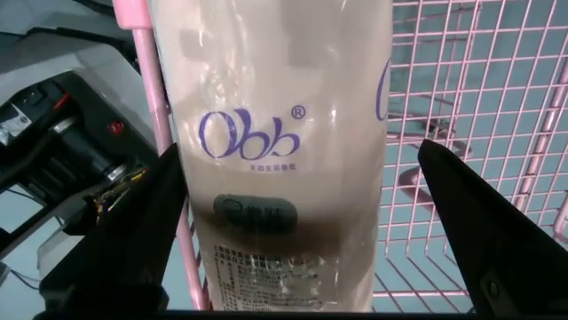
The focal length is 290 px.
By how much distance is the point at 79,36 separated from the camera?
565 millimetres

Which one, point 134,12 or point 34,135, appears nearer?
point 134,12

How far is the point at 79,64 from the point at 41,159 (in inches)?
8.56

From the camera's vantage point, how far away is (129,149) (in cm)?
65.6

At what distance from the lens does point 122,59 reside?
571 millimetres

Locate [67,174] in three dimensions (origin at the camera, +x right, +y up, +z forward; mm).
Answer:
(-474, -25, 639)

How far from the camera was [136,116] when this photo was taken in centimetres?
61.6

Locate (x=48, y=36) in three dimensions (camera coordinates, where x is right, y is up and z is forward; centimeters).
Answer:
(-45.5, 24.9, 56.1)

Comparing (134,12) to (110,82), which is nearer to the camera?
(134,12)

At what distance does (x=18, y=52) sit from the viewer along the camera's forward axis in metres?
0.562

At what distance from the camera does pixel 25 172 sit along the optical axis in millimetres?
573

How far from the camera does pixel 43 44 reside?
560mm

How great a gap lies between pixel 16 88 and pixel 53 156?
148mm

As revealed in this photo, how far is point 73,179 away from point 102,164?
0.066 m

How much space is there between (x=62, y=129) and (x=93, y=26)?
0.893 ft

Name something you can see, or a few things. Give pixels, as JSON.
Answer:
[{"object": "pale pack", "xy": [276, 186]}]

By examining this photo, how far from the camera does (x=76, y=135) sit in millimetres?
638
